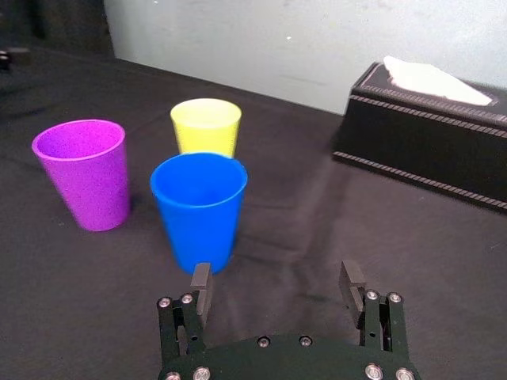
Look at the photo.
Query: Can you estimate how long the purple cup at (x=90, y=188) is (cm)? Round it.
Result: Roughly 9 centimeters at its longest.
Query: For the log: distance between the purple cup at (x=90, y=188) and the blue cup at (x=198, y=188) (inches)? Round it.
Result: I'd say 3 inches.
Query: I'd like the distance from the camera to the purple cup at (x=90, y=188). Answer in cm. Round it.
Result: Around 24 centimeters.
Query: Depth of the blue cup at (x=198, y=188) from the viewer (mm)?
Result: Around 253 millimeters.
